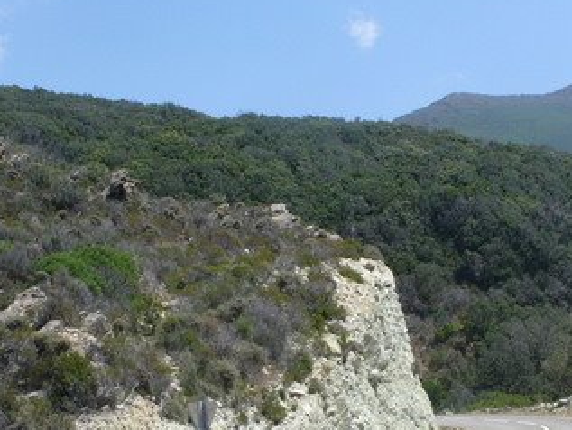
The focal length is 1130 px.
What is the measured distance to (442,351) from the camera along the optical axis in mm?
56191

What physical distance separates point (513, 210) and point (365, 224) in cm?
917

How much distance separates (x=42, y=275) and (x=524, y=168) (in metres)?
53.9

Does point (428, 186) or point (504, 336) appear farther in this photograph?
point (428, 186)

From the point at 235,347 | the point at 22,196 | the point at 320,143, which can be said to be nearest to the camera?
the point at 235,347

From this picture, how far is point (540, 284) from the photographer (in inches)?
2408

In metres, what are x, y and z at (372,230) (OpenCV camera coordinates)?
(4.85, 0.86, 63.27)

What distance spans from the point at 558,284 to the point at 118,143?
25.9 m

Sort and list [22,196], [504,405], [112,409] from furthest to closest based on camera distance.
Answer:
1. [504,405]
2. [22,196]
3. [112,409]

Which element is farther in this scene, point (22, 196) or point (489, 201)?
point (489, 201)

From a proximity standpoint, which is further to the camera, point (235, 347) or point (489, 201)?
point (489, 201)

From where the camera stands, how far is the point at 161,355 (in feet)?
79.7

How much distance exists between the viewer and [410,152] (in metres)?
79.4

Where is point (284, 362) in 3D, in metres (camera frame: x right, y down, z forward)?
(-0.05, 3.47, 26.55)

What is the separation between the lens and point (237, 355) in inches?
999

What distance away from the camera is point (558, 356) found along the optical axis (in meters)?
49.3

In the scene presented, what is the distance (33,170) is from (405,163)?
136ft

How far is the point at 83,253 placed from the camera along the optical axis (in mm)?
27798

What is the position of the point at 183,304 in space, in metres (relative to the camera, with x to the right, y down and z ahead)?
(-2.49, 2.17, 27.55)

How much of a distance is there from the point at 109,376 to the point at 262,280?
30.4 ft

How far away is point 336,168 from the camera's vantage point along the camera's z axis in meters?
72.6

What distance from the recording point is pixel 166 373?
23207 millimetres

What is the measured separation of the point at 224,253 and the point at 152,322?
26.4ft
